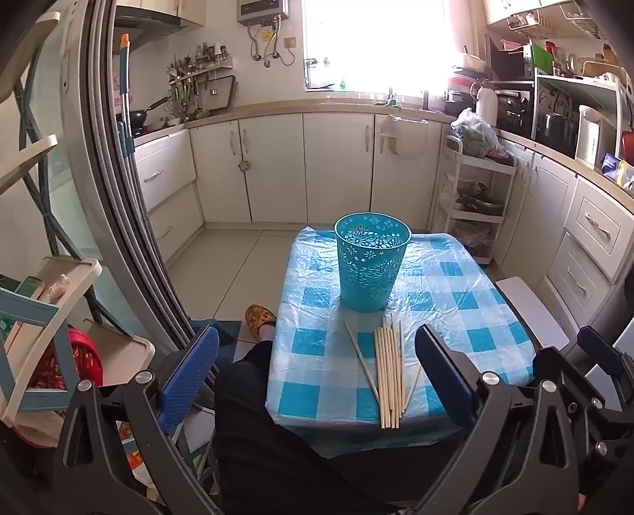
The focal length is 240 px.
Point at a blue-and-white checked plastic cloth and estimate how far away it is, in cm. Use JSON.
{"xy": [320, 395], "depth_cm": 32.4}
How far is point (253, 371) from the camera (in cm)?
39.7
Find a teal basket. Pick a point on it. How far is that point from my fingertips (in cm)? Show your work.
Where the fingertips would meet: pixel (314, 321), depth ≈ 13.1 cm
Teal basket: pixel (361, 277), depth ≈ 41.3 cm
Forward = object depth - fingertip depth = 41.3 - 13.1 = 28.2 cm
Right of the fingertips ≈ 8.0 cm
Down from the fingertips ≈ -0.1 cm
Total distance = sqrt(forward^2 + right^2 + down^2) = sqrt(28.2^2 + 8.0^2 + (-0.1)^2) = 29.3 cm
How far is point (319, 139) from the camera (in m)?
1.19
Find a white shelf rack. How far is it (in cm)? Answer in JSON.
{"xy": [456, 159], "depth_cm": 91.8}
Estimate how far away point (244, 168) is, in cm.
131.7
